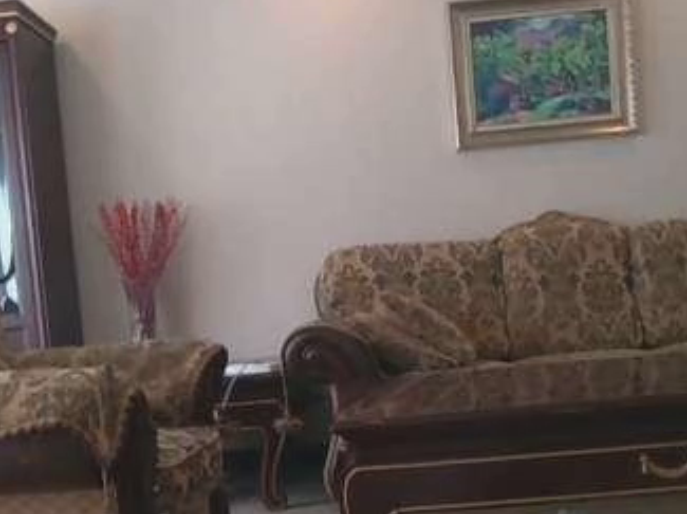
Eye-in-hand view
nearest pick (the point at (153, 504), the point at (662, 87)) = The point at (153, 504)
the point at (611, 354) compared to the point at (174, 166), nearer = The point at (611, 354)
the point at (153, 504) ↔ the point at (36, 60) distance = 2.60m
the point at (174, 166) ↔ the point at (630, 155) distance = 2.05m
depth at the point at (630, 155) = 3.78m
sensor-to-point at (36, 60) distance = 3.67m
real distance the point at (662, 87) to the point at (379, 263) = 1.50m
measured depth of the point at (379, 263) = 3.50m
